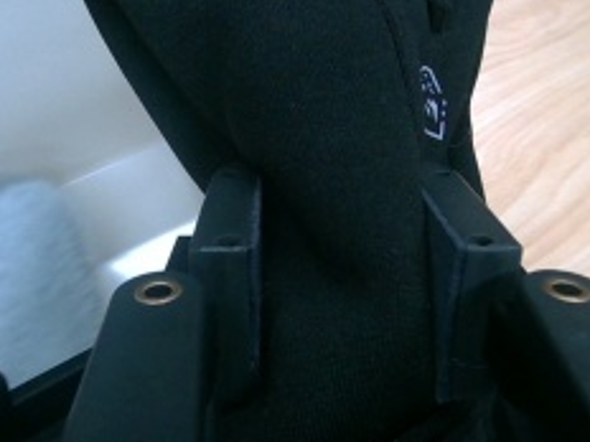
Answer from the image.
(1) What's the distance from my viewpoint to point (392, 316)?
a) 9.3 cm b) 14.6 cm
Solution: a)
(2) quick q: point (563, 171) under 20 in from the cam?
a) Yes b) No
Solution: a)
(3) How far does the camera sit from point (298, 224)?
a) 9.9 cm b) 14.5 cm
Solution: a)
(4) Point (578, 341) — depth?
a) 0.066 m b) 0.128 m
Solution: a)
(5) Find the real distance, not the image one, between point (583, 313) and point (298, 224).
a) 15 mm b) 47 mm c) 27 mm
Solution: b)
